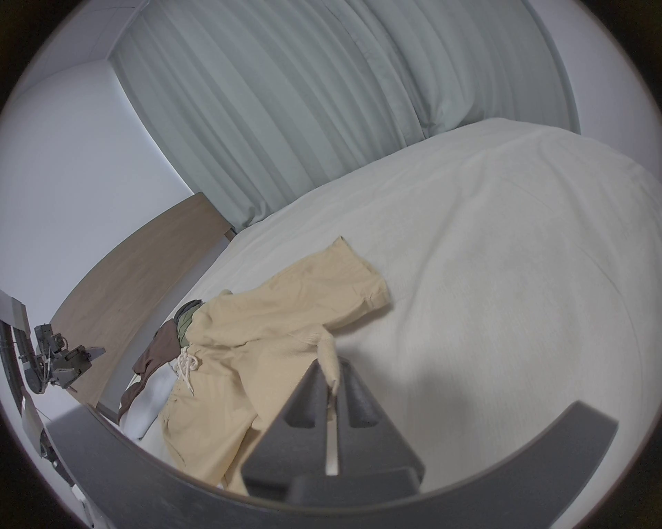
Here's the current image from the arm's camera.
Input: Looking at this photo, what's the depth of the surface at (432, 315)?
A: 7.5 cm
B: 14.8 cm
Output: B
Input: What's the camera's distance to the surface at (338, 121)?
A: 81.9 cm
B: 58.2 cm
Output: A
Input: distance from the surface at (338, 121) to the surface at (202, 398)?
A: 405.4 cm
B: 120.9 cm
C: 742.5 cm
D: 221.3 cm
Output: B
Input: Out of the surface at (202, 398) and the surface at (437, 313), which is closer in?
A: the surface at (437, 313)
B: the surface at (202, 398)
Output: A
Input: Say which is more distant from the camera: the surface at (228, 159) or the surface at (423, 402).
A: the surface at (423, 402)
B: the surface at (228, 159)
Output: B
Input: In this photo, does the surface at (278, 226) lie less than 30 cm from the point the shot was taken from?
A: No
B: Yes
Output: A
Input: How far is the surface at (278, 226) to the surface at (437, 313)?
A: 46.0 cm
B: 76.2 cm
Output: B
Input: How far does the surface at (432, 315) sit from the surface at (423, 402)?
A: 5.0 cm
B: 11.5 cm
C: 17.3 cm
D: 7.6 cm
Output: D
